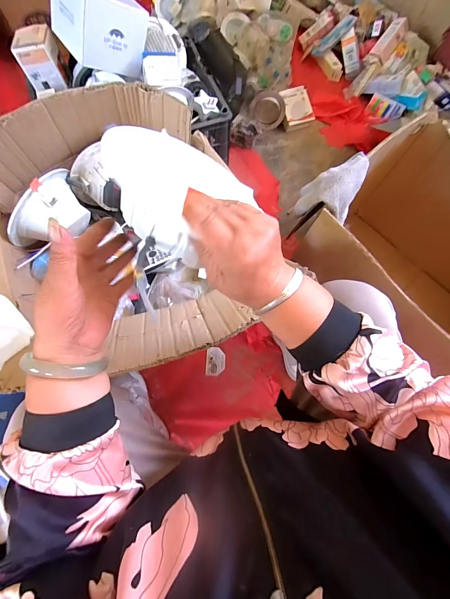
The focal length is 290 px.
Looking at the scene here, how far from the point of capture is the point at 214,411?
0.798m

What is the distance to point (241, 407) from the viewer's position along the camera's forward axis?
809 millimetres

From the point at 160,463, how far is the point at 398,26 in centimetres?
173.3

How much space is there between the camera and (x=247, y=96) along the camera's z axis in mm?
1074

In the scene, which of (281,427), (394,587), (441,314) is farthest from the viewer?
(441,314)

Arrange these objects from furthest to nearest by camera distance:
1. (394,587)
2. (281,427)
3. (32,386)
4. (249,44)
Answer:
(249,44) > (281,427) > (32,386) > (394,587)

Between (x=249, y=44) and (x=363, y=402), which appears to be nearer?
(x=363, y=402)

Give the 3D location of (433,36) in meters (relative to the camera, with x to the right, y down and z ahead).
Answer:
(0.944, -1.194, 1.304)

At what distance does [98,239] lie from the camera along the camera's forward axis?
0.315 metres

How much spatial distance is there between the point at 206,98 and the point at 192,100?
63 millimetres

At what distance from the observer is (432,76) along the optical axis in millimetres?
1179

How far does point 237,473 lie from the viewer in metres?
0.272

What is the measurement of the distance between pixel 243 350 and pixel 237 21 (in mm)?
1281

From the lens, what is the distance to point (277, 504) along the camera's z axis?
0.222 meters

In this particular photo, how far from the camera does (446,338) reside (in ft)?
1.584

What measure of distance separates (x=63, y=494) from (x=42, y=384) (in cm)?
9.6

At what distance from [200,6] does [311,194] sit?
100.4 cm

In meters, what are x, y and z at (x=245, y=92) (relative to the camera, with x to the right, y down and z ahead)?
(0.077, -0.773, 1.074)

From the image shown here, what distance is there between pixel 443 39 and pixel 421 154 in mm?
1002

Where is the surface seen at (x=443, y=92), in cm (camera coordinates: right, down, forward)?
(92.2, -87.7, 121.3)

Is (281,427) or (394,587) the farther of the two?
(281,427)

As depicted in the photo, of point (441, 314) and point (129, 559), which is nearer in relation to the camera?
point (129, 559)

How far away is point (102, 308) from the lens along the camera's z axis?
305mm
